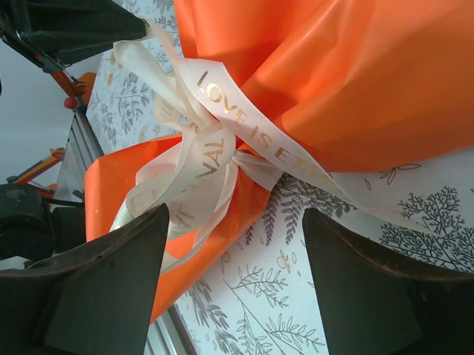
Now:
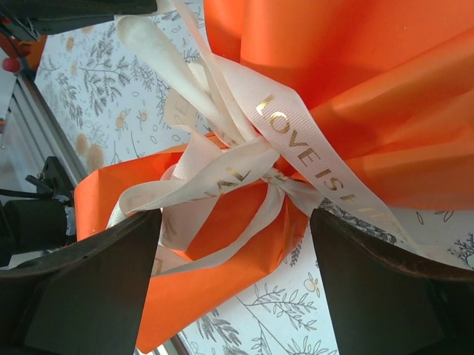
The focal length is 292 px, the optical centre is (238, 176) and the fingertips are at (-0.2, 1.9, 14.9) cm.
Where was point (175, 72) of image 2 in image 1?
[155, 78]
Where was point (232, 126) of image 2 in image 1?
[191, 109]
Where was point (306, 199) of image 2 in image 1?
[261, 171]
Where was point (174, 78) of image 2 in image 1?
[155, 83]
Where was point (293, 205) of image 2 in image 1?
[247, 177]
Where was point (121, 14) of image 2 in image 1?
[118, 40]
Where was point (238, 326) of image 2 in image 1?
[226, 310]
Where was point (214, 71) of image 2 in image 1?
[175, 67]
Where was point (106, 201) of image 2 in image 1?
[105, 187]
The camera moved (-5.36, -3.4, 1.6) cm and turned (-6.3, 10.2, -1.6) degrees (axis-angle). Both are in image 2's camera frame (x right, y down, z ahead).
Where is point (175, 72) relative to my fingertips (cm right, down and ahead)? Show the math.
Same point in image 1: (155, 78)
Lens distortion: small
Without the rotation = (155, 78) rotated by (6.3, -10.2, 1.6) degrees = (93, 29)
Disparity in x = 93 − 175 = -82 px
Pixels from centre = 93 − 238 = -145 px
Depth = (focal length × move right − pixels from centre × move ahead) / disparity = (292 × (-5.36) − (-145) × 1.6) / (-82) = (-1565.12 − (-232)) / (-82) = -1333.12 / (-82) = 16.3 cm
Right of the camera = (x − centre x) × depth / focal length = (175 − 238) × 16.3 / 292 = -3.5 cm
Down from the camera = (y − centre y) × depth / focal length = (72 − 176) × 16.3 / 292 = -5.8 cm
Offset = (right, down, depth) − fingertips = (-3.5, -5.8, 16.3) − (-0.2, 1.9, 14.9) = (-3.3, -7.7, 1.4) cm
Would closing now pinch that exact spot? no
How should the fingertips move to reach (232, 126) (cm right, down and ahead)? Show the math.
Same point in image 1: (191, 109)
Lens distortion: small
Without the rotation = (191, 109) rotated by (6.3, -10.2, 1.6) degrees = (135, 68)
Disparity in x = 135 − 232 = -97 px
Pixels from centre = 135 − 238 = -103 px
Depth = (focal length × move right − pixels from centre × move ahead) / disparity = (292 × (-5.36) − (-103) × 1.6) / (-97) = (-1565.12 − (-164.8)) / (-97) = -1400.32 / (-97) = 14.4 cm
Right of the camera = (x − centre x) × depth / focal length = (232 − 238) × 14.4 / 292 = -0.3 cm
Down from the camera = (y − centre y) × depth / focal length = (126 − 176) × 14.4 / 292 = -2.5 cm
Offset = (right, down, depth) − fingertips = (-0.3, -2.5, 14.4) − (-0.2, 1.9, 14.9) = (-0.1, -4.4, -0.5) cm
Would closing now pinch that exact spot? no
